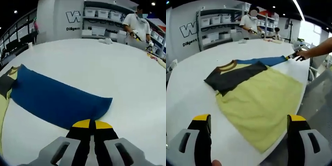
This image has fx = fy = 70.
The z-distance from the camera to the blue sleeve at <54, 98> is 6.2 inches.
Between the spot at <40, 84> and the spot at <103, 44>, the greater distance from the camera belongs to the spot at <103, 44>.
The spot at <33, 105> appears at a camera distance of 5.5 inches.
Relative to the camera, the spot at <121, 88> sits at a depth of 7.1 inches.
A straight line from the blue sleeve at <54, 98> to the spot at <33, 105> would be 2.3 inches long.
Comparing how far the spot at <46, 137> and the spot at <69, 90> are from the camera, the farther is the spot at <69, 90>.
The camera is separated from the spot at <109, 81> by 8.0 inches.
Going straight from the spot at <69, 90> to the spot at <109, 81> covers 4.5 inches.
